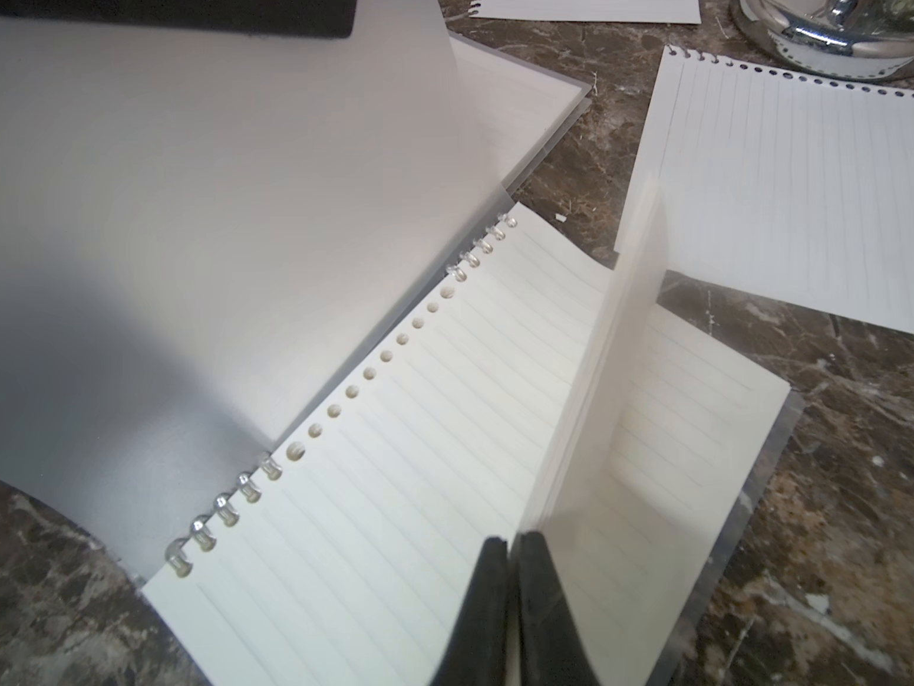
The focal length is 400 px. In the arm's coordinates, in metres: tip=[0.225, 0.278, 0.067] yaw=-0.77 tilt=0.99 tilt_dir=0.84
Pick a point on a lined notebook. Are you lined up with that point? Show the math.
Lined notebook: pixel (890, 207)
Where the gripper would land if lowered vertically: (523, 562)
Offset right in the image ≈ 0.195 m
Offset up in the image ≈ 0.155 m
Image right, in the arm's axes = (cos(yaw), sin(yaw)) = (cos(-0.77), sin(-0.77)) = (0.718, -0.696)
Image up, in the arm's axes = (-sin(yaw), cos(yaw)) = (0.696, 0.718)
Move = offset right · image right + offset up · image up = 0.195 · (0.718, -0.696) + 0.155 · (0.696, 0.718) = (0.248, -0.024) m
Goal = tip + move = (0.225, 0.278) + (0.248, -0.024) = (0.473, 0.254) m
Length of the move = √(0.248² + (-0.024)²) = 0.249 m
Lined up (within 0.02 m)? 0.249 ≥ 0.02, so no
